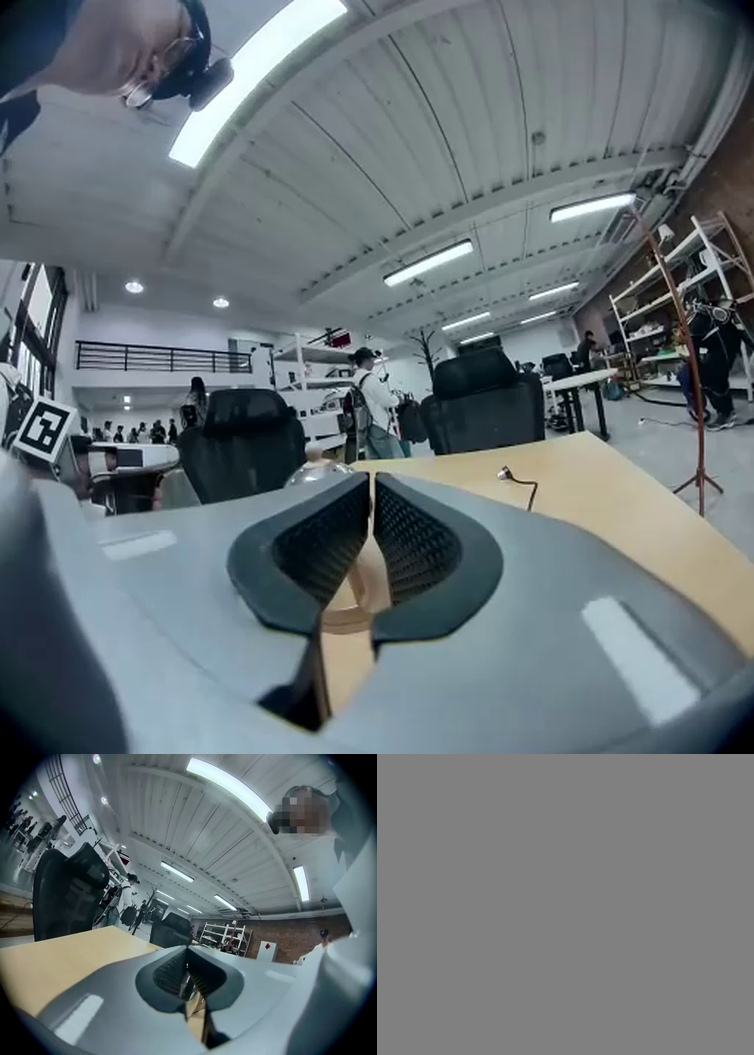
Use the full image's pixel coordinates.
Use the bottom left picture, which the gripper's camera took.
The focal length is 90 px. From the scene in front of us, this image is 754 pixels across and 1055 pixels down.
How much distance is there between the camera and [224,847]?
122.4 centimetres

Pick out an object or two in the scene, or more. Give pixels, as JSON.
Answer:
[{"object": "brick wall", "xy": [300, 932]}]

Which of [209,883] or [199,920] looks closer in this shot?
[209,883]

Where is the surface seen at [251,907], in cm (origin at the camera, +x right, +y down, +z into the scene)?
(201.4, 8.0, 245.7)

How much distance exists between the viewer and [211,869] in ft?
6.00

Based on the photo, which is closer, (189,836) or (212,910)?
(189,836)

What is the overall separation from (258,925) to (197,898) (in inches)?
89.35

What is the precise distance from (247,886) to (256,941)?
1.69 m

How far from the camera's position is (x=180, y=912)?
12.754 feet

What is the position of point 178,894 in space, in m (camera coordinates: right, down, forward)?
(-0.367, -0.380, 3.418)

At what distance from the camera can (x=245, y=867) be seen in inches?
54.22

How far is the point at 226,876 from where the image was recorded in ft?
5.91

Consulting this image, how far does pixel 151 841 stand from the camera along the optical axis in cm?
163.3

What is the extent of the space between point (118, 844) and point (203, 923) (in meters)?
3.91

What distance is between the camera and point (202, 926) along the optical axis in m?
3.90

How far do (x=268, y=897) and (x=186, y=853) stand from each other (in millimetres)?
2169

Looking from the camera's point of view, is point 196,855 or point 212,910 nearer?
point 196,855

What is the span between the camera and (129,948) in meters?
0.38
